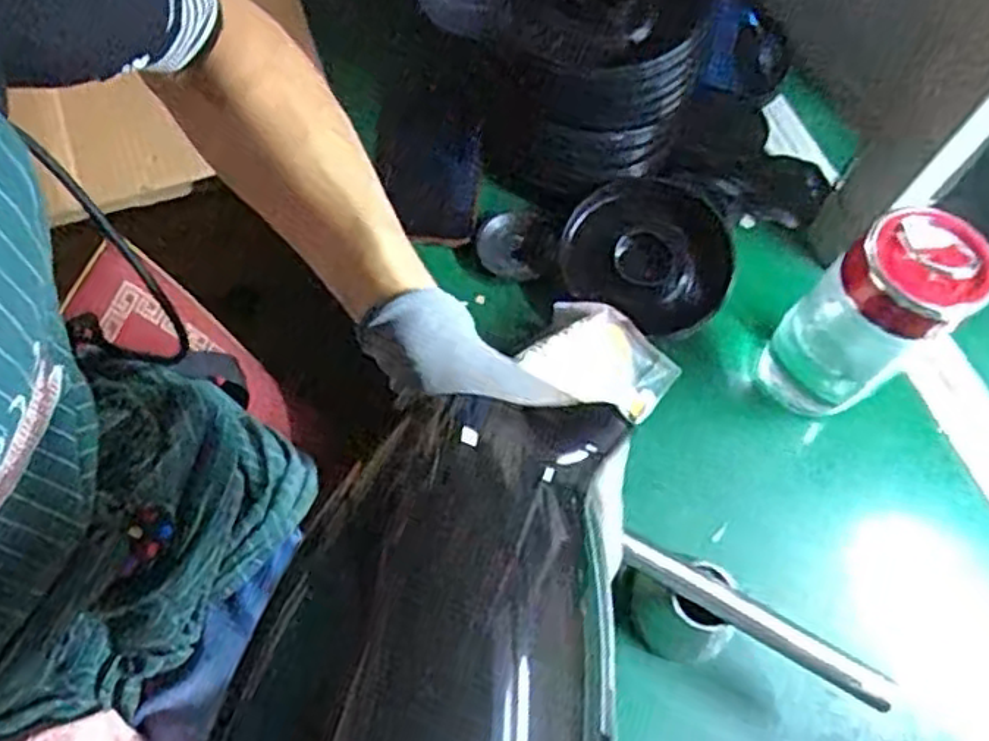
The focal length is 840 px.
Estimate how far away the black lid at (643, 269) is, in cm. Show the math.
Edges: (553, 261), (735, 261)
Physical span ~ 13.2 cm
Span in the image = 735 - 553 = 182 px
Distance = focal length * physical span / span in the image = 840 * 13.2 / 182 = 60.9 cm
